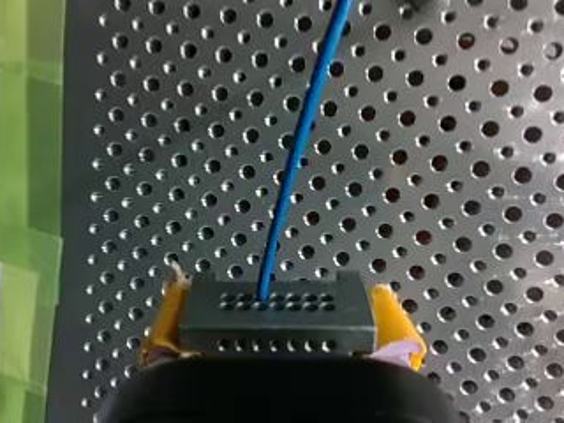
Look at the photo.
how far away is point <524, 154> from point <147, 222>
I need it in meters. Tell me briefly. Straight line: 0.211 m.
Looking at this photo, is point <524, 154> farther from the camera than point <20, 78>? No.
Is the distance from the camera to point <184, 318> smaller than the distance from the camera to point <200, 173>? Yes.
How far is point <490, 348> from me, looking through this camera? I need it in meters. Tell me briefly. It's 0.289 m away.
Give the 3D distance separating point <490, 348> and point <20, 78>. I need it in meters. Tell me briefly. roughly 0.307 m
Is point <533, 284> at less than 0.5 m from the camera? Yes.
